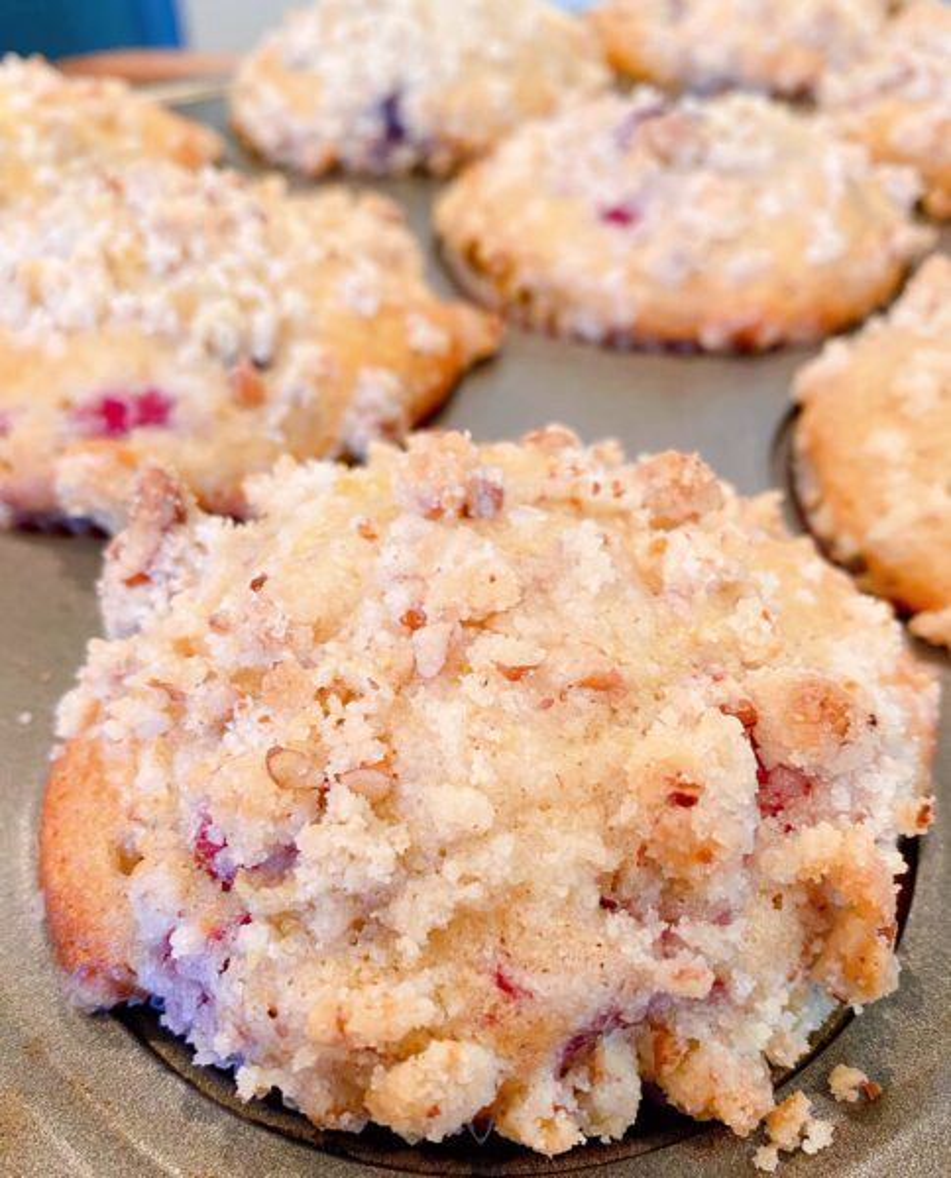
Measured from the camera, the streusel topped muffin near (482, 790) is 17.5 cm away.
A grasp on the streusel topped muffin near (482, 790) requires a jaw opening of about 8.0 cm.
